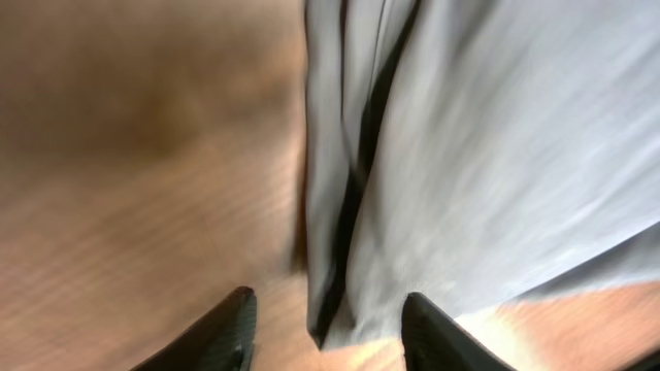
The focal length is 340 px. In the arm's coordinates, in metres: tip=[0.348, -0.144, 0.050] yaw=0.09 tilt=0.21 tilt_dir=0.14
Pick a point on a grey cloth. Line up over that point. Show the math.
Grey cloth: at (482, 212)
Going straight down, the gripper lands at: (302, 209)
Error right in the picture ≈ 0.089 m
Error up in the picture ≈ -0.012 m
Picture right, in the arm's axes = (cos(yaw), sin(yaw)) = (cos(0.09), sin(0.09)) = (0.996, 0.090)
Picture up, in the arm's axes = (-sin(yaw), cos(yaw)) = (-0.090, 0.996)
Move = error right × picture right + error up × picture up = 0.089 × (0.996, 0.090) + (-0.012) × (-0.090, 0.996) = (0.090, -0.004) m
Goal = tip + move = (0.348, -0.144) + (0.090, -0.004) = (0.438, -0.148) m
Length of the move = √(0.090² + (-0.004)²) = 0.090 m
Lined up to begin with (within 0.02 m)? 0.090 ≥ 0.02, so no
